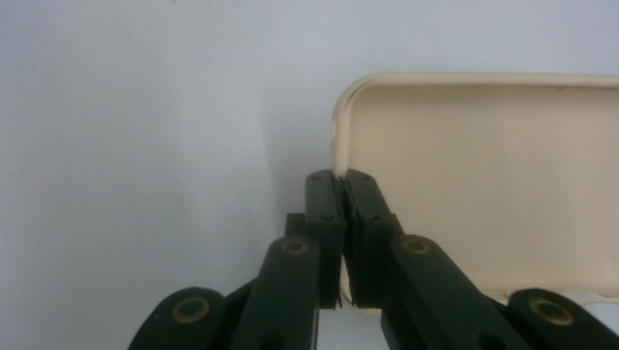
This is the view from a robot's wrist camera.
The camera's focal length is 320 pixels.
1. Using depth, how far is the spot at pixel column 504, row 131 from the spot at pixel column 121, row 34? Answer in inches. Return JSON.
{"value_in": 6.2}
2. Which one is deeper in the image, the spot at pixel column 193, row 41 or the spot at pixel column 504, row 131? Return JSON.
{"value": "spot at pixel column 193, row 41"}
3. What distance separates the spot at pixel column 342, row 61 from the camera? Answer in inches. Return JSON.
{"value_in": 6.4}
4. If I drew a straight line from the spot at pixel column 100, row 215 to the spot at pixel column 193, row 41, how long would it be? Answer in inches. Return JSON.
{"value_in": 3.4}
5. Any idea how far the spot at pixel column 105, row 194 is from the spot at pixel column 136, row 286? Answer in inches. Return JSON.
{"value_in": 1.6}
